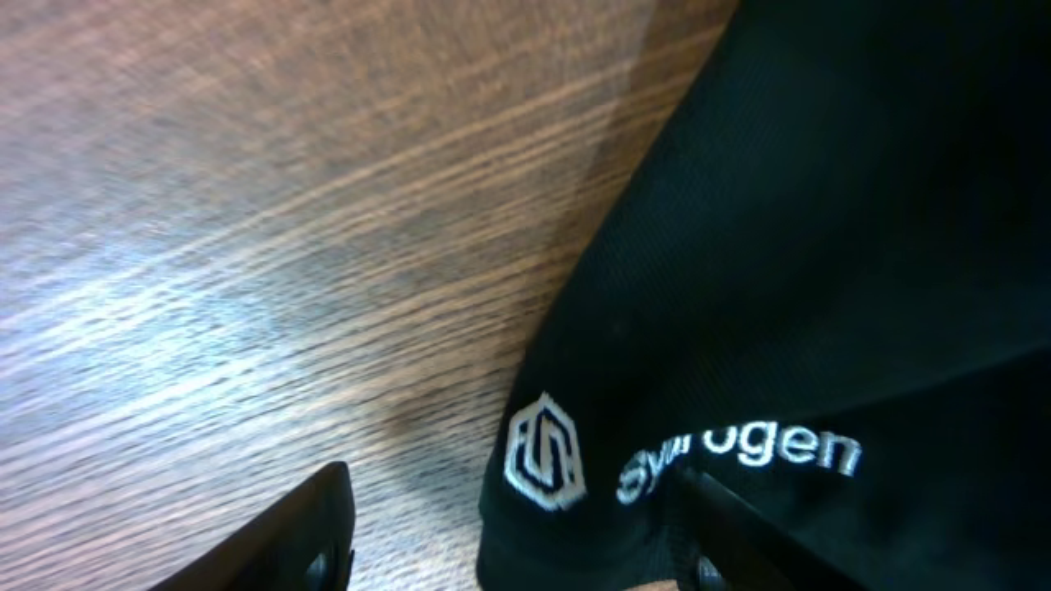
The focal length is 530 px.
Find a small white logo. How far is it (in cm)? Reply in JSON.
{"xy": [542, 460], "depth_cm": 8.9}
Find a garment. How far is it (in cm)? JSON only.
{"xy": [790, 350], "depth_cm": 9.3}
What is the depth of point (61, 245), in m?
0.10
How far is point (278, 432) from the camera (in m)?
0.11
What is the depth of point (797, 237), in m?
0.09
